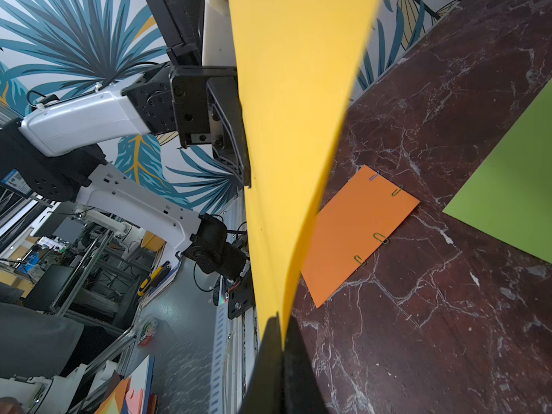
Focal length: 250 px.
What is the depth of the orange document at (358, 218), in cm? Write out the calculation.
Real size ≈ 21.1 cm
Endpoints: (303, 277), (393, 183)
Size in the image = √((393 − 303)² + (277 − 183)²) = 130 px
Distance = focal length × real size ÷ size in the image = 250 × 21.1 ÷ 130 = 40.6 cm
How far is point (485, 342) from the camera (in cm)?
23.7
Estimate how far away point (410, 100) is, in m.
0.500
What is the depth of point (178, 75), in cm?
19.5
